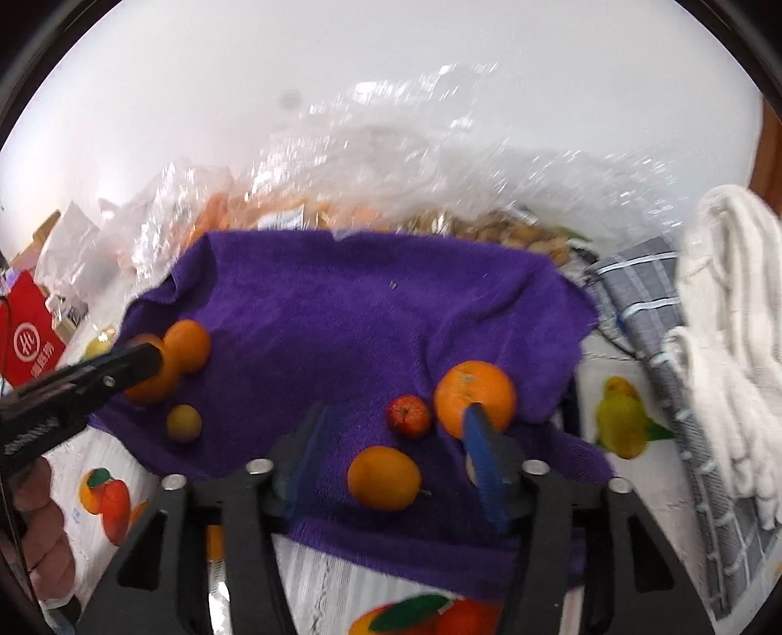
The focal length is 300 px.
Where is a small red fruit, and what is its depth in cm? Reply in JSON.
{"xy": [409, 415], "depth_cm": 14.7}
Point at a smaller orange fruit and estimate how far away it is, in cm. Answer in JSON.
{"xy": [384, 477], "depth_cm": 11.8}
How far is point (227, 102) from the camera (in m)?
0.247
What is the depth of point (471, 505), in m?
0.128
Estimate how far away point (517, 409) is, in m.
0.155
